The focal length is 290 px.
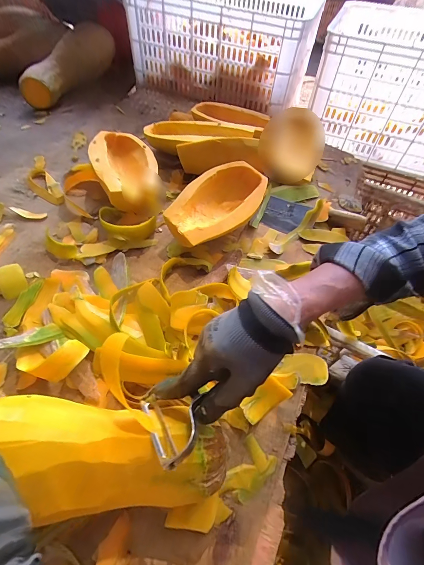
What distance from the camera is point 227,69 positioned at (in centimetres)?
91.5

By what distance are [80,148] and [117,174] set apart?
0.767 ft

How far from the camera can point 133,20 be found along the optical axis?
0.835 meters

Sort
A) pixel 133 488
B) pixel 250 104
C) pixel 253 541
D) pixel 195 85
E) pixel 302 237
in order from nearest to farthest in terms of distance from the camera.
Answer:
pixel 133 488 < pixel 253 541 < pixel 302 237 < pixel 195 85 < pixel 250 104

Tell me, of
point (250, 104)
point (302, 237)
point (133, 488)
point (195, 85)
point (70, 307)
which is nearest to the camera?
point (133, 488)

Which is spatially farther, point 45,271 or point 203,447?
point 45,271

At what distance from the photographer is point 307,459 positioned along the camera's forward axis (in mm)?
619

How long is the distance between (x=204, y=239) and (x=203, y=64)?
2.325 ft

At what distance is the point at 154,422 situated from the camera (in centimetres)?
29.5

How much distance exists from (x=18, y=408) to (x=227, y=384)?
0.660 ft

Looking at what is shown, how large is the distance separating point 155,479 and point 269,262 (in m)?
0.384

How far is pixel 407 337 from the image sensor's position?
654 mm

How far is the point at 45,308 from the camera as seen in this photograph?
0.452 meters

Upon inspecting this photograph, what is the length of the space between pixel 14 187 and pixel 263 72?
2.424ft

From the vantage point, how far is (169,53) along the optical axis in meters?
0.890

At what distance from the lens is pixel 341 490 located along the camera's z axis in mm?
608

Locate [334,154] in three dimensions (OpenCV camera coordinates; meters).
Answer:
(0.353, -0.371, 0.838)

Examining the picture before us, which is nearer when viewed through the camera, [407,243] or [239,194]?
[407,243]

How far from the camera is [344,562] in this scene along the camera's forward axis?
1.167 ft

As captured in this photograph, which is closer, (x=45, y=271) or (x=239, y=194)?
(x=45, y=271)

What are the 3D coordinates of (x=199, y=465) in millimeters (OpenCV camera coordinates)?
(-12, 175, 277)

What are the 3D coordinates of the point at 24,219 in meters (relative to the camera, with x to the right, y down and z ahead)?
(-0.362, -0.122, 0.561)

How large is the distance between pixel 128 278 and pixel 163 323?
122 mm
